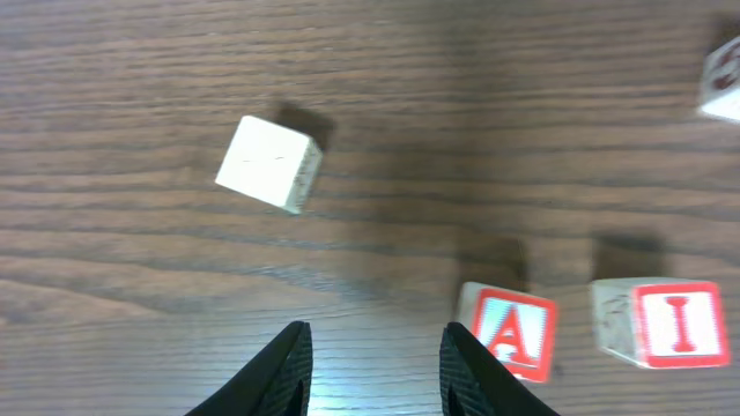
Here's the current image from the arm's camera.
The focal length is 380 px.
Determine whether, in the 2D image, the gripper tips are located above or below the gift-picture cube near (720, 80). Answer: below
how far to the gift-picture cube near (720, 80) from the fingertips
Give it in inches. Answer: 7.6 inches
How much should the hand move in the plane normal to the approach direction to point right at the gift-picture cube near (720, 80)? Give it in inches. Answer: right: 6.1 inches, up: 2.0 inches
